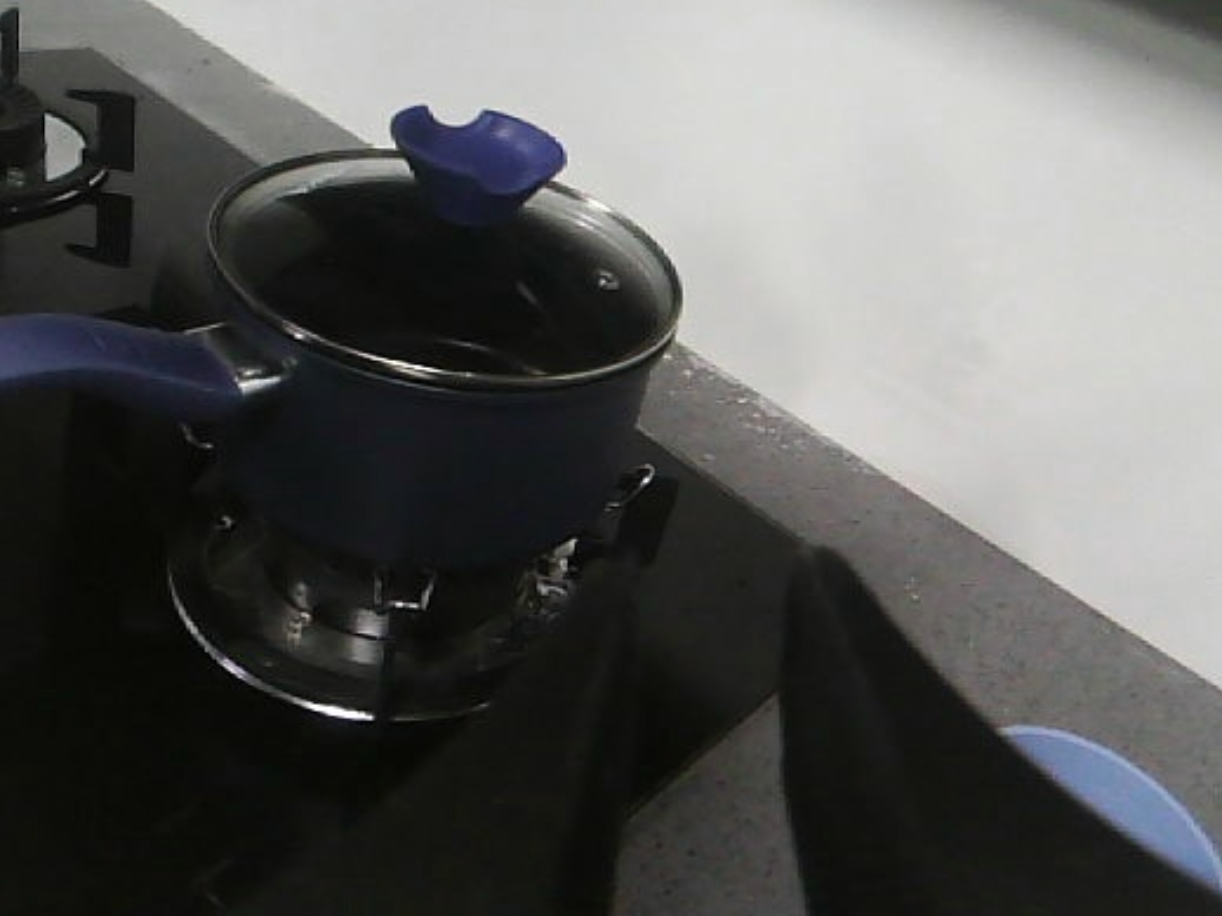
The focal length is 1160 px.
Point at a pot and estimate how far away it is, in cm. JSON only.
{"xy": [422, 434], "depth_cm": 36.2}
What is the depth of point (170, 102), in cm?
77.5
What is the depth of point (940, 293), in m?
0.599
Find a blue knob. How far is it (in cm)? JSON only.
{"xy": [476, 166], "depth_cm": 39.6}
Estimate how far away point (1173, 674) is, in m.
0.565
